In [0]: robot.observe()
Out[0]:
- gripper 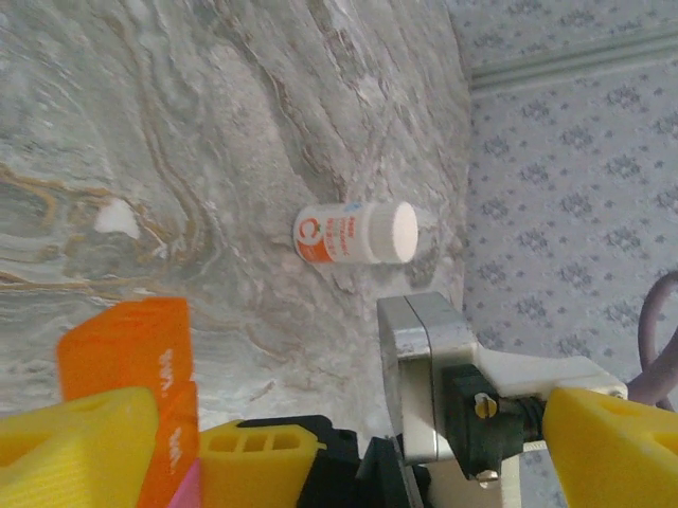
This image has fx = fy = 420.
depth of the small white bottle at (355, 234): 277 mm
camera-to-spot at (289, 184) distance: 305 mm
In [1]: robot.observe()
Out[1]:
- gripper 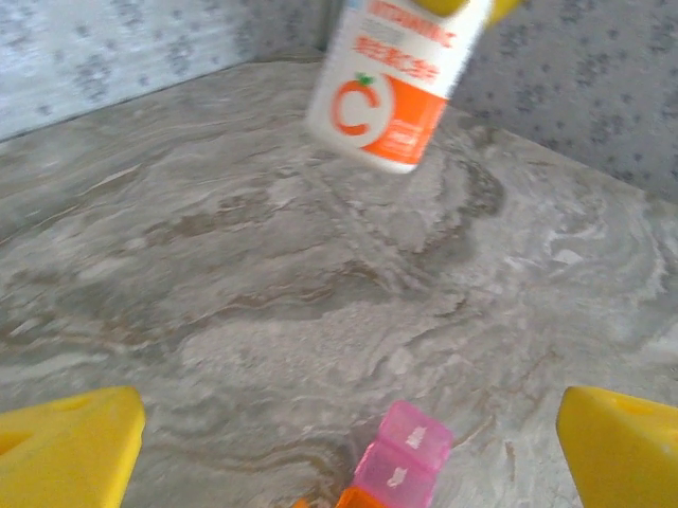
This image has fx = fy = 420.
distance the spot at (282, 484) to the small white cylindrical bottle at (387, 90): 210 mm
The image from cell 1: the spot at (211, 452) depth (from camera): 234 mm
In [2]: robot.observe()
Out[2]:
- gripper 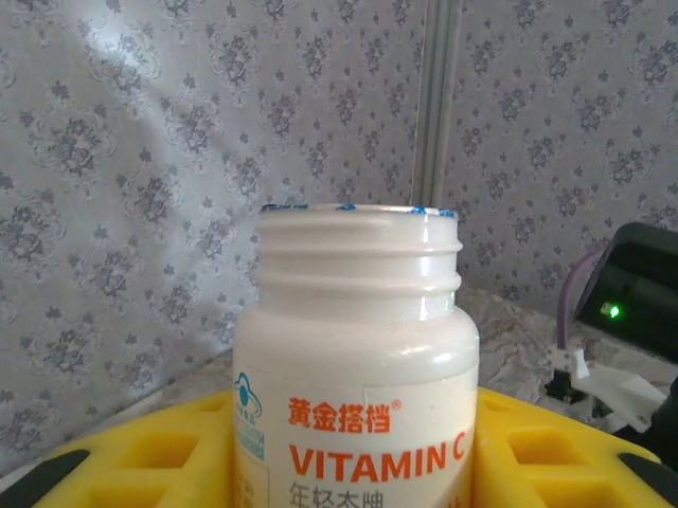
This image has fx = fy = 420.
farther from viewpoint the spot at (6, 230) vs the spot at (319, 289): The spot at (6, 230)
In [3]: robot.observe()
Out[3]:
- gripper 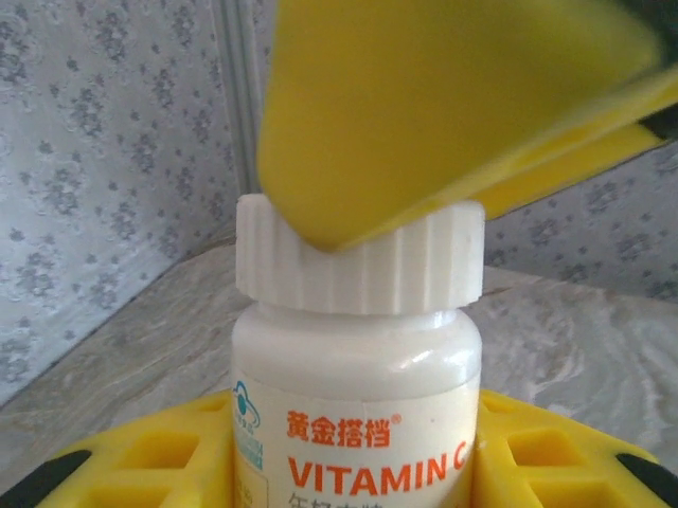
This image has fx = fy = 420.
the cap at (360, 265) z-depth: 58 mm
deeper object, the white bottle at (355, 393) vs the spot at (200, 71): The spot at (200, 71)
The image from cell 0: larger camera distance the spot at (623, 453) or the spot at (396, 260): The spot at (396, 260)
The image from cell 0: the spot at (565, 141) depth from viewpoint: 701 mm
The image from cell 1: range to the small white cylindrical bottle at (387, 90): 127 mm
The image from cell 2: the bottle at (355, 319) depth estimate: 59 mm
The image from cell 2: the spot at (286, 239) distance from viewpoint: 62 mm
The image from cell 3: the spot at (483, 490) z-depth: 67 mm
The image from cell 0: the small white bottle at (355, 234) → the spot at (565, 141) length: 589 mm
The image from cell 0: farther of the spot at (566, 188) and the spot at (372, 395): The spot at (566, 188)
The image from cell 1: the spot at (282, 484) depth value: 228 mm
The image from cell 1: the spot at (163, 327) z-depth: 284 mm
